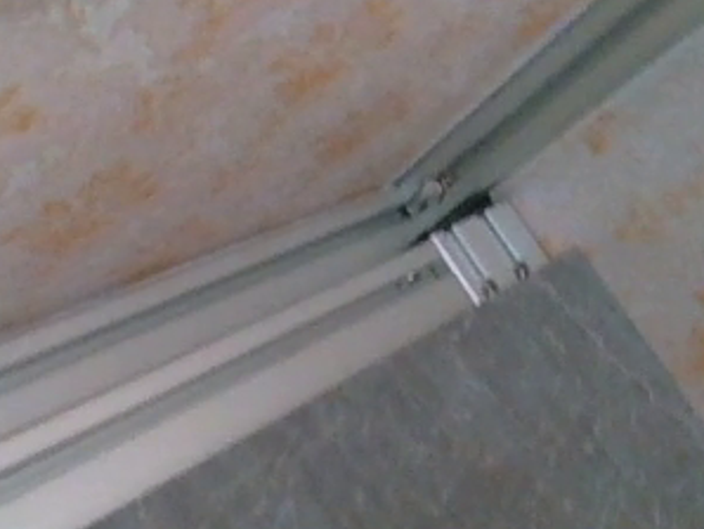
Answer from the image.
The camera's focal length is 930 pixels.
Of the two, the surface at (x=268, y=95) and the surface at (x=686, y=421), the farther is the surface at (x=686, y=421).
The surface at (x=315, y=149) lies at roughly 14.6 inches from the camera.
The surface at (x=367, y=220) and the surface at (x=303, y=449) sit about 6.1 inches from each other.
Relative to the camera, the surface at (x=223, y=178) sits at a depth of 13.1 inches.
The Euclidean distance from the surface at (x=315, y=149) to the surface at (x=686, y=421) measures 9.2 inches.
Measured point to point, the surface at (x=223, y=178) and the surface at (x=268, y=95) are 2.0 inches apart.
In terms of distance to the camera, between the surface at (x=303, y=449) and the surface at (x=367, y=220) the larger belongs to the surface at (x=367, y=220).
